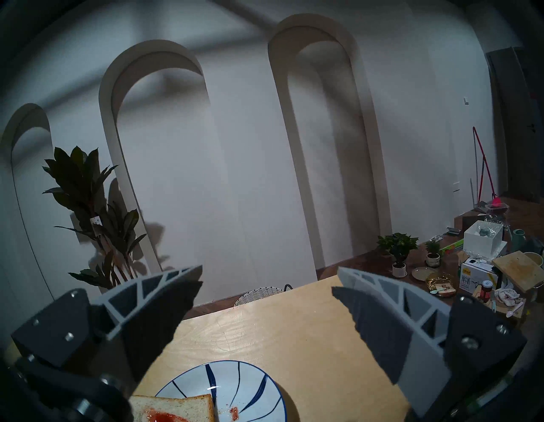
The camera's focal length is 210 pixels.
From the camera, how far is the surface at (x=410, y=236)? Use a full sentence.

The surface at (x=410, y=236) lies at roughly 1677 millimeters from the camera.

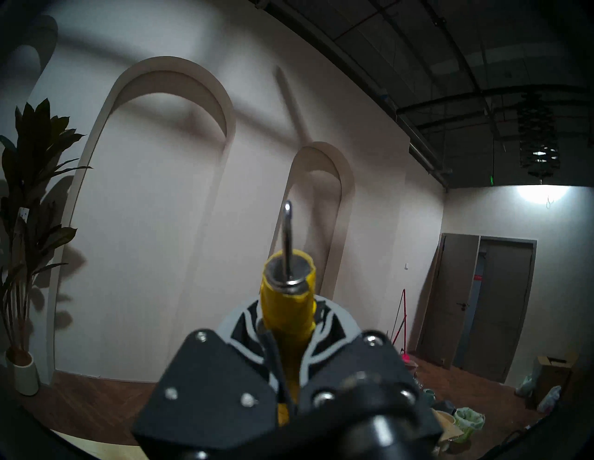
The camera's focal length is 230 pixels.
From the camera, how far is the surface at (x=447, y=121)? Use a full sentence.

The surface at (x=447, y=121) lies at roughly 3301 millimeters from the camera.

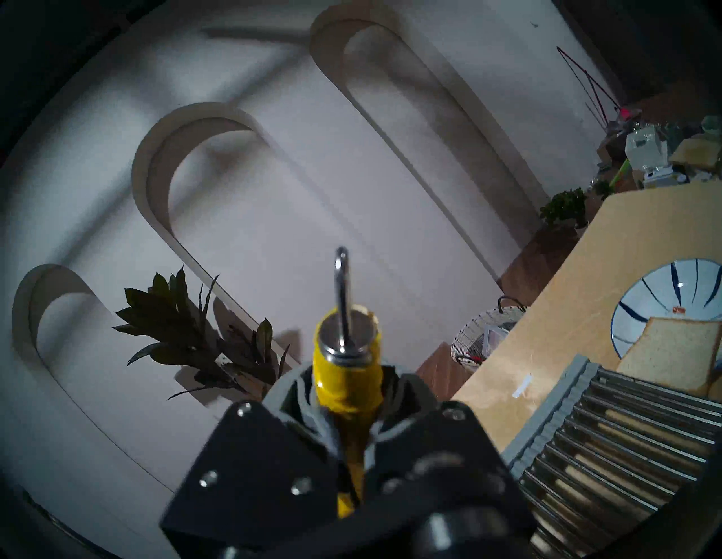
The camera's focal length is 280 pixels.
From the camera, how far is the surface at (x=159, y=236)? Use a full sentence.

The surface at (x=159, y=236) lies at roughly 1326 millimeters from the camera.

